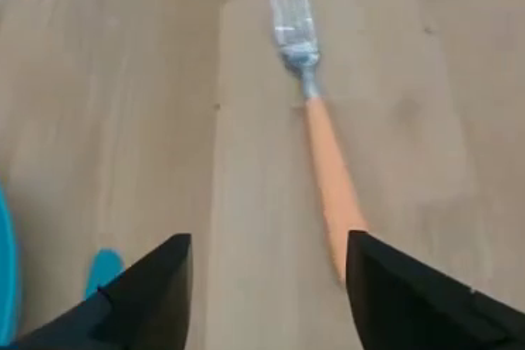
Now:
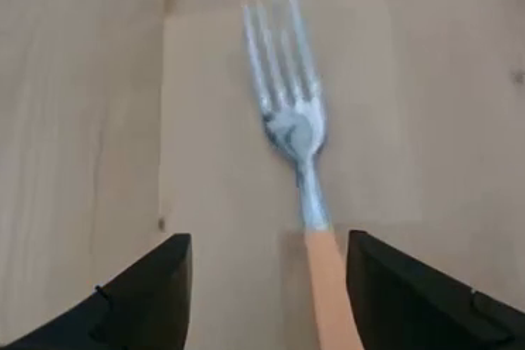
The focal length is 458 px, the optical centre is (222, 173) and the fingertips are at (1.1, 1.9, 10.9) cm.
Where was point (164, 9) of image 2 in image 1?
[221, 0]
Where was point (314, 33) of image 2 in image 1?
[314, 7]
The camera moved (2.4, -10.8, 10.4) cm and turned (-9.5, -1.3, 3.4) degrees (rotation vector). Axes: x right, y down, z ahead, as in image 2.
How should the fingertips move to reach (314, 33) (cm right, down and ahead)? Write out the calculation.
In image 1: (314, 7)
Lens distortion: small
Corrected for the turn = (314, 7) rotated by (9.5, 1.3, -3.4) degrees = (319, -93)
Parallax in y = -93 − 33 = -126 px
Pixels from centre = -93 − 173 = -266 px
Depth = (focal length × move down − pixels from centre × move ahead) ÷ parallax = (458 × (-10.8) − (-266) × 10.4) ÷ (-126) = (-4946.4 − (-2766.4)) ÷ (-126) = -2180 ÷ (-126) = 17.3 cm
Right of the camera = (x − centre x) × depth ÷ focal length = (314 − 222) × 17.3 ÷ 458 = 3.5 cm
Down from the camera = (y − centre y) × depth ÷ focal length = (33 − 173) × 17.3 ÷ 458 = -5.3 cm
Offset = (right, down, depth) − fingertips = (3.5, -5.3, 17.3) − (1.1, 1.9, 10.9) = (2.4, -7.2, 6.4) cm
Between the fingers? no
